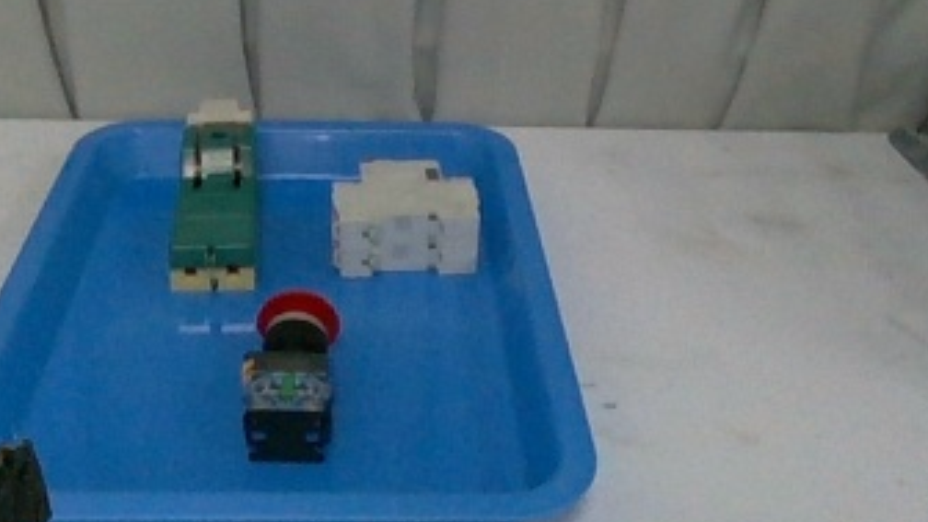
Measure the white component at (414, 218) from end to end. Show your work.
Physical size ≈ 7.7 cm
Opposite edges: (332, 218), (479, 218)
Size in pixels = 479 - 332 = 147 px
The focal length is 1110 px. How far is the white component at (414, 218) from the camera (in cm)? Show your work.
Distance = focal length · physical size / size in pixels = 1110 · 7.7 / 147 = 58.1 cm
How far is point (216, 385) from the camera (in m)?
0.518
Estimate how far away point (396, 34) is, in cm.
69.1
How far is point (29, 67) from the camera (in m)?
0.703
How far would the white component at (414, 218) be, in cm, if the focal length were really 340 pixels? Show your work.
Distance = focal length · physical size / size in pixels = 340 · 7.7 / 147 = 17.8 cm
